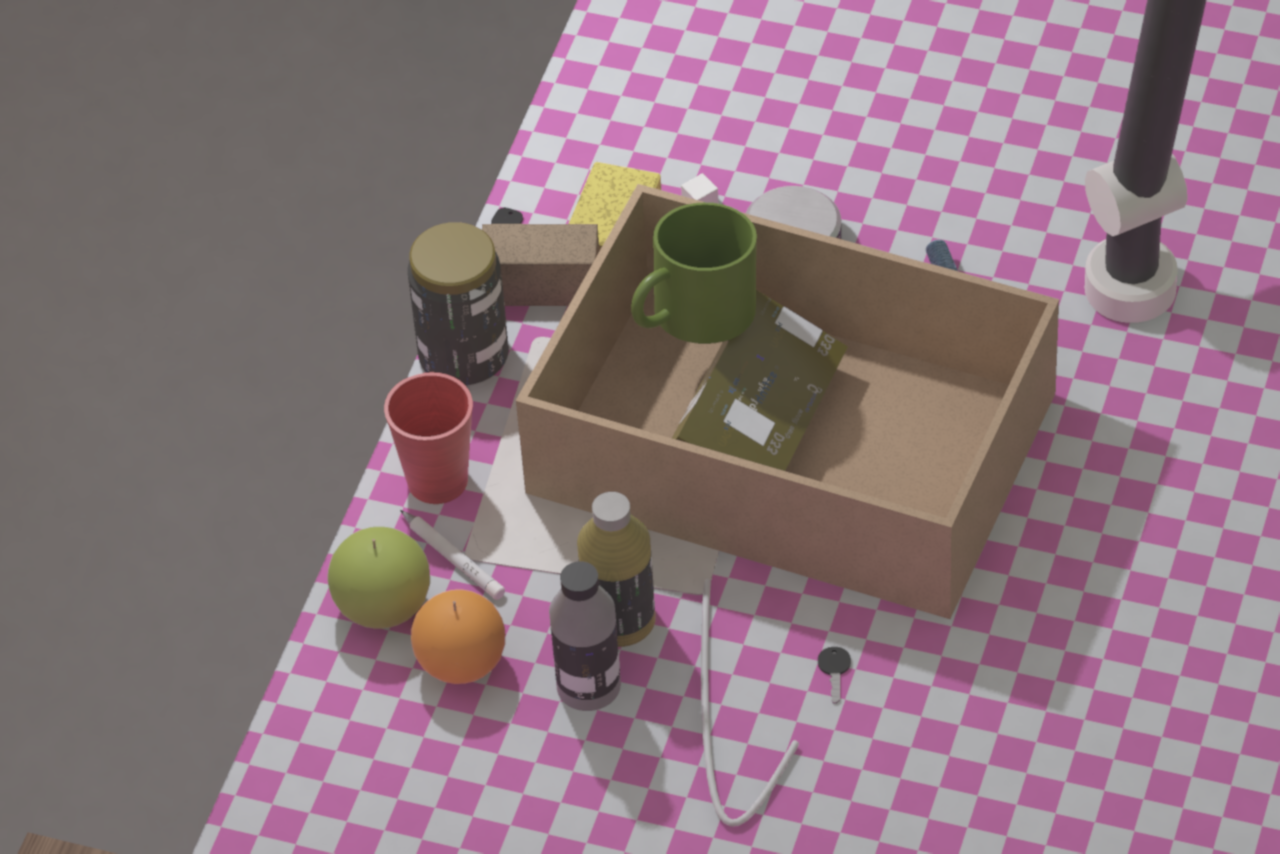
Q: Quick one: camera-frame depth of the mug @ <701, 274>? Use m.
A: That's 3.74m.
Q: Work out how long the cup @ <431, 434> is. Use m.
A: My estimate is 0.11m.
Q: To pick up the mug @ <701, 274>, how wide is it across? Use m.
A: roughly 0.09m
